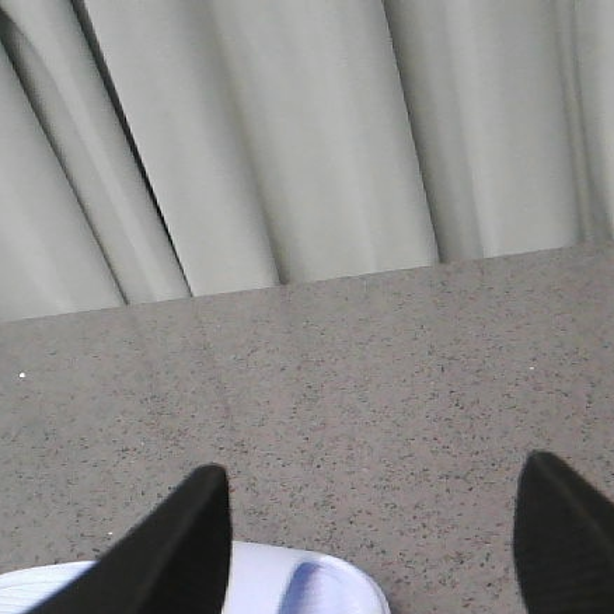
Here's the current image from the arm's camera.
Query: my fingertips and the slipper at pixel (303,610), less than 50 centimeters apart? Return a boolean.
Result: True
